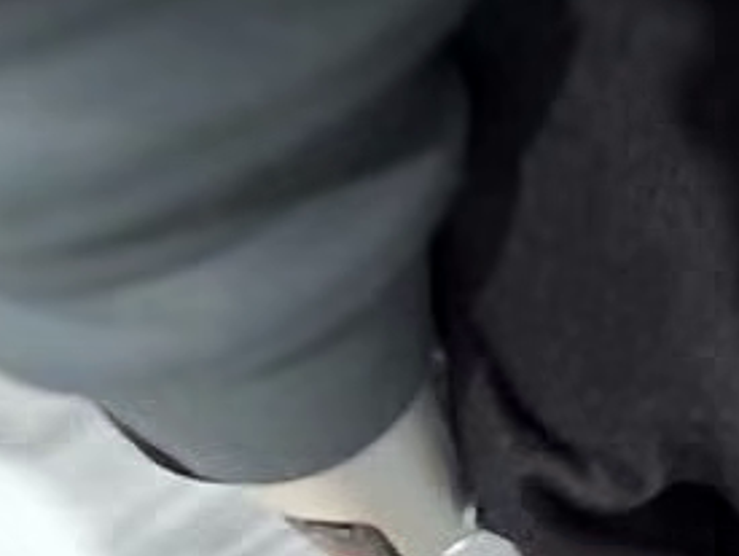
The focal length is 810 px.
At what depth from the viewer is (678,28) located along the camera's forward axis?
0.246ft

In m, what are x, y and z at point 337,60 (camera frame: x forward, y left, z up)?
(0.056, 0.002, 0.013)

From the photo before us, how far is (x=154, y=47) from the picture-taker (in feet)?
0.176

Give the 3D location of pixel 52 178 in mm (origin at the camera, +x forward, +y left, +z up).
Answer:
(56, 19, 6)

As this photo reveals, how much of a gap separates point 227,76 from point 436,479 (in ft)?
0.145

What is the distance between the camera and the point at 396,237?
0.214 ft

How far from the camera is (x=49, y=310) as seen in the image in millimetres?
67

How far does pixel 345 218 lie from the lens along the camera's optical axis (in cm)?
6.3

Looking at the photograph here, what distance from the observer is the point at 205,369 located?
0.068 meters

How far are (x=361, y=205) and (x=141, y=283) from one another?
0.055 feet

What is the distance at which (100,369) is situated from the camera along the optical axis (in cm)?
6.8

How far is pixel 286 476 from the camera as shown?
0.075 metres

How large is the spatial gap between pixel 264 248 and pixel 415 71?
0.055 ft

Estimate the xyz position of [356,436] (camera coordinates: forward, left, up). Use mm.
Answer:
(73, 1, -14)

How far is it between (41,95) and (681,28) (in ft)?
0.172

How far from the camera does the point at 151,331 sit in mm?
65
